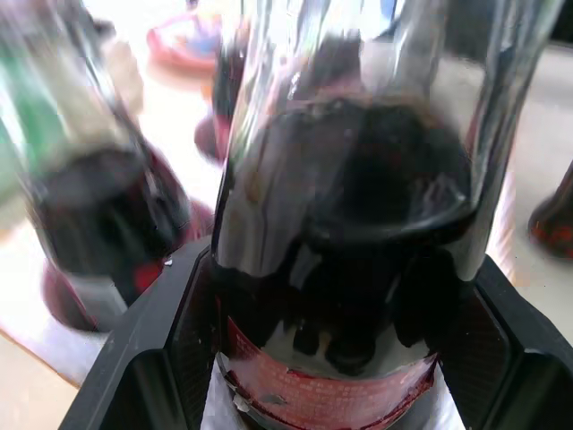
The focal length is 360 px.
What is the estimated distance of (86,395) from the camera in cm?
5.5

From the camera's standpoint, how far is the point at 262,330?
0.064 m

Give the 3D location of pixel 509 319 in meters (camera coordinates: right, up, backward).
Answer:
(0.040, -0.019, -0.063)

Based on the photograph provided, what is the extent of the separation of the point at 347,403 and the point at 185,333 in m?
0.034

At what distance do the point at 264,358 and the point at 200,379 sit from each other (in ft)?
0.047

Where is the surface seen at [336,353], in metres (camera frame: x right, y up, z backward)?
(0.009, -0.024, -0.061)

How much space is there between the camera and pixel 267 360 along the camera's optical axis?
0.067 metres

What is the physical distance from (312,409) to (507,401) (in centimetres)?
3.5

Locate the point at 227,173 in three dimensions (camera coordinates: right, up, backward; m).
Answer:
(-0.011, 0.008, -0.064)

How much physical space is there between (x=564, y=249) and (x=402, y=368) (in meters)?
0.254

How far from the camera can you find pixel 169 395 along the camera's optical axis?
0.063 meters

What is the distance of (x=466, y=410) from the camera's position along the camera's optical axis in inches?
2.66

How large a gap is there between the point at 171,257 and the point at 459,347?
6.3cm

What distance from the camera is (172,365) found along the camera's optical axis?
0.061 meters

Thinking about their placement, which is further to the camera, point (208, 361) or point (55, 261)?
point (55, 261)

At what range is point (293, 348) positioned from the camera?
0.204ft

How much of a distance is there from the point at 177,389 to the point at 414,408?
0.054 metres

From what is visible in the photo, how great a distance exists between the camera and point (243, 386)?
7.7cm

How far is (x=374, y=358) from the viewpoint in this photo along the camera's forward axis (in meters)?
0.062

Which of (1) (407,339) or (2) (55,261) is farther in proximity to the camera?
(2) (55,261)
